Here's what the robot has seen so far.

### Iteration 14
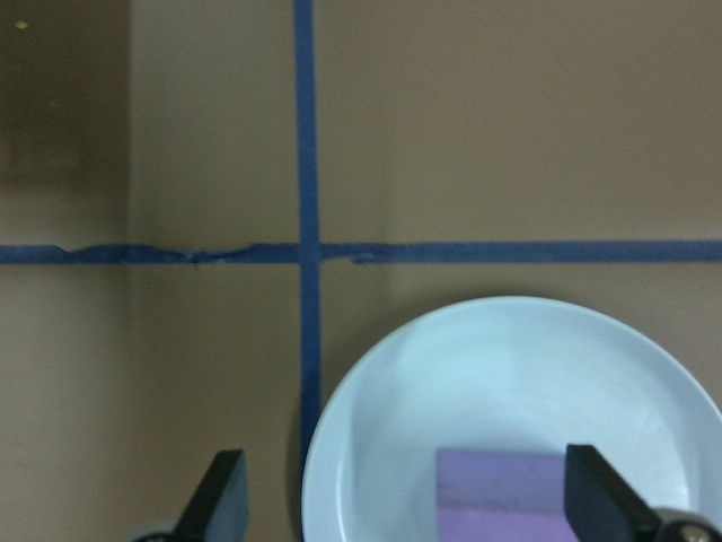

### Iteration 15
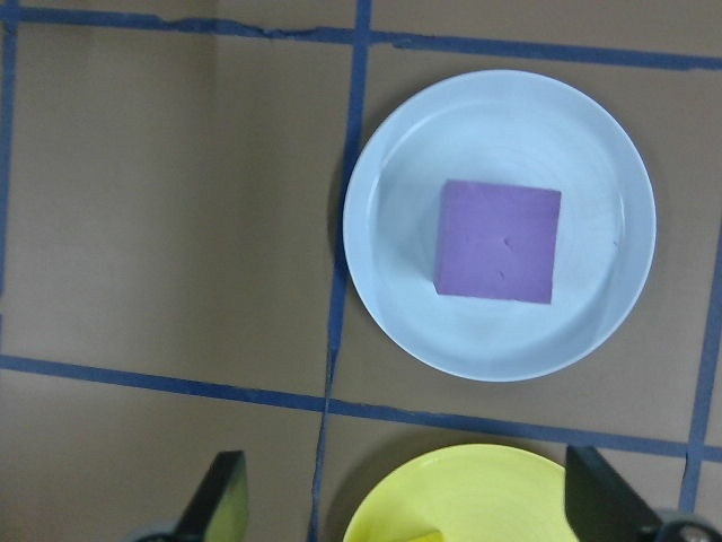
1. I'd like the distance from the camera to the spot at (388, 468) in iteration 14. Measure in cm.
24.5 centimeters.
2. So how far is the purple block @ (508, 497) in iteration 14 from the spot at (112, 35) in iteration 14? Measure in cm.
30.4 centimeters.
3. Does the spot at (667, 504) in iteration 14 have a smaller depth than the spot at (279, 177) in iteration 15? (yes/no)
Yes.
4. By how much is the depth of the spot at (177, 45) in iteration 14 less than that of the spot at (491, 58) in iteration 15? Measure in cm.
6.2 centimeters.
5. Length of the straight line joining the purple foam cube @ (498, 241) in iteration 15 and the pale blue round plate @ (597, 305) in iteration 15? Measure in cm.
10.5 centimeters.
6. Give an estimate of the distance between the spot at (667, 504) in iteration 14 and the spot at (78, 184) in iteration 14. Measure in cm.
32.3 centimeters.
